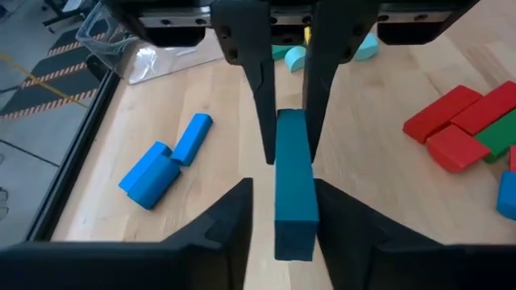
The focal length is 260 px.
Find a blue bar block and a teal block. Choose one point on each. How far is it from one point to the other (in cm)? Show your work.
Blue bar block: pixel (296, 220), depth: about 8.1 cm
Teal block: pixel (368, 49), depth: about 33.9 cm
Difference across the image: about 19.9 cm
Depth difference = 33.9 - 8.1 = 25.8 cm
Straight-line distance = sqrt(difference across the image^2 + depth difference^2) = sqrt(19.9^2 + 25.8^2) = 32.6 cm
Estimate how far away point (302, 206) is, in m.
0.084
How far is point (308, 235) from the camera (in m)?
0.084
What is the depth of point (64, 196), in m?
0.357
